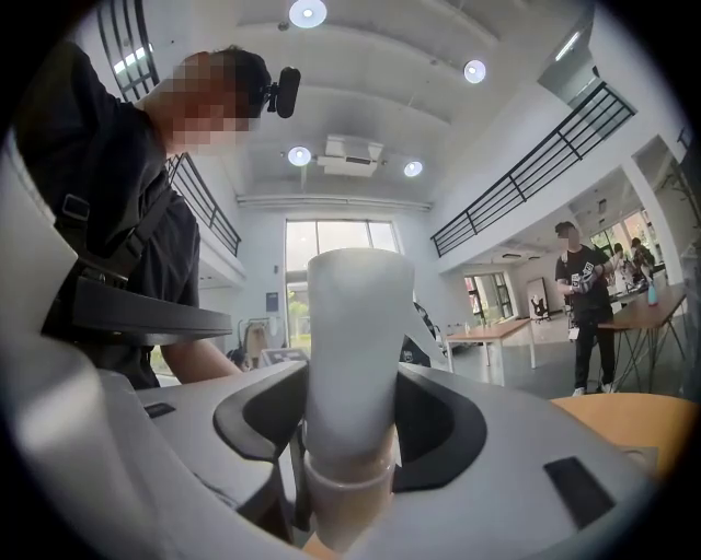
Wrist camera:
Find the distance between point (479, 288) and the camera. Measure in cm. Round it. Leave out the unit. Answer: 532
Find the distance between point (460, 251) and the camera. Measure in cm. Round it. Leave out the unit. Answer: 441
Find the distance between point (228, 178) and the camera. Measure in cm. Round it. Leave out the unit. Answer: 334
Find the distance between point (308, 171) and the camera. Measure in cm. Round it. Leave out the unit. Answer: 439
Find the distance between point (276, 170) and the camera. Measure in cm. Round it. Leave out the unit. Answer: 421
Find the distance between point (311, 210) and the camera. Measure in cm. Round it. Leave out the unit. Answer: 499
